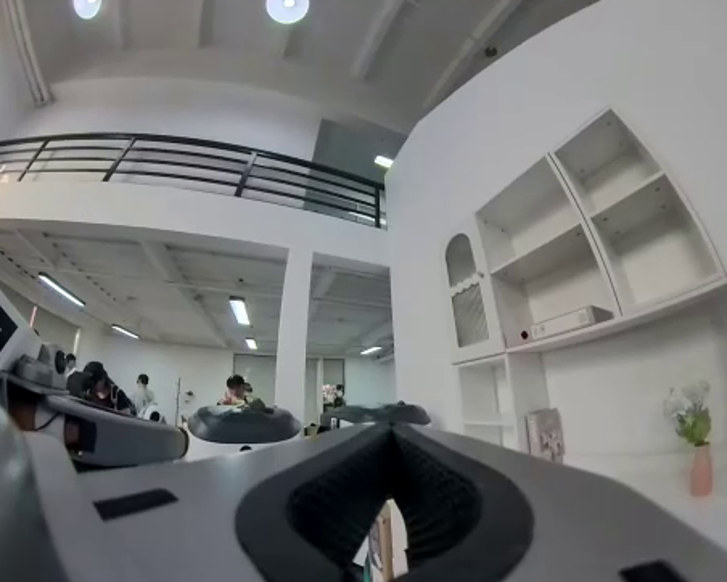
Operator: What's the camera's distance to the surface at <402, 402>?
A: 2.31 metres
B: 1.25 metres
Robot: B
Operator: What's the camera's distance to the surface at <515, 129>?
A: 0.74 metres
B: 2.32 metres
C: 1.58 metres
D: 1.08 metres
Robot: D
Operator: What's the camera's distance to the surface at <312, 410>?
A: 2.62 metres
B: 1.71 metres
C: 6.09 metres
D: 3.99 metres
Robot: C
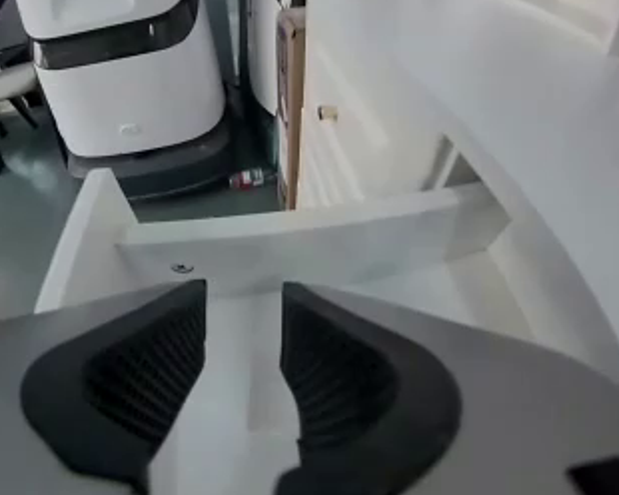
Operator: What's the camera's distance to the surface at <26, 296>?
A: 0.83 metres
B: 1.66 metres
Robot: A
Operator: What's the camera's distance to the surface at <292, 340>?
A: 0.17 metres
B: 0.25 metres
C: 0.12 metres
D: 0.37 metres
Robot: C
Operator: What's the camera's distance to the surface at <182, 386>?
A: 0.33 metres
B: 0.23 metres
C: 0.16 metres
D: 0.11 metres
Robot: D
